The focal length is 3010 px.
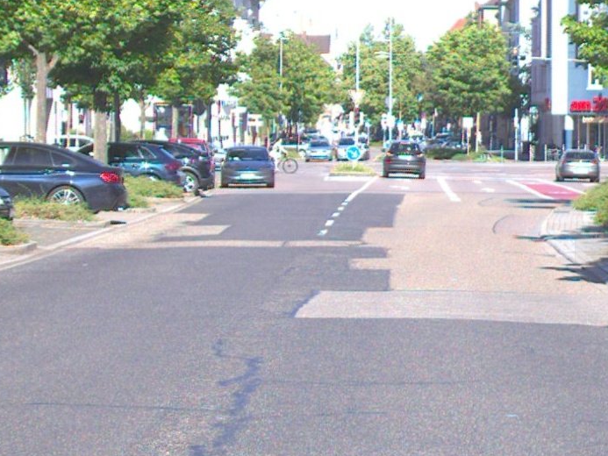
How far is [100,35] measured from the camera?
208 ft

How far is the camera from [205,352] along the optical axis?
20860 millimetres

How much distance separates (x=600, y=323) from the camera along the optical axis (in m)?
25.7

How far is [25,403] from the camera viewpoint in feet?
55.9

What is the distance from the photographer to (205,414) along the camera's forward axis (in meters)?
16.3

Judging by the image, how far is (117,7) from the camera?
63.0 metres
